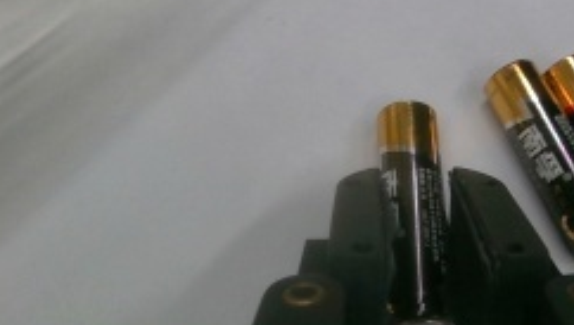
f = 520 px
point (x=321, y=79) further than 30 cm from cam nope
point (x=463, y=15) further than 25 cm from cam nope
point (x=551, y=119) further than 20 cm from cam nope
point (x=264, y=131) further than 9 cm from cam yep
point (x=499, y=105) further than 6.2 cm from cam yep
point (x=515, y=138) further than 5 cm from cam yep
